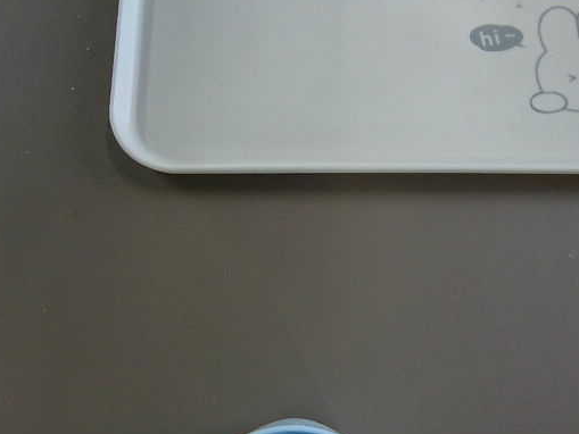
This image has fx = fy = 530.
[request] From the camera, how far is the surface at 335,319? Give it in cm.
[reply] 25.6 cm.
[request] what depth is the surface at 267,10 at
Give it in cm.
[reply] 29.1 cm.
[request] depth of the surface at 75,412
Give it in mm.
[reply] 247 mm.
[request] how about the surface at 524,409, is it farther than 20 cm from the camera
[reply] Yes.
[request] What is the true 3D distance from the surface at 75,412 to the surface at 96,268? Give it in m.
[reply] 0.068 m.
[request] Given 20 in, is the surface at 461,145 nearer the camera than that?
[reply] Yes.
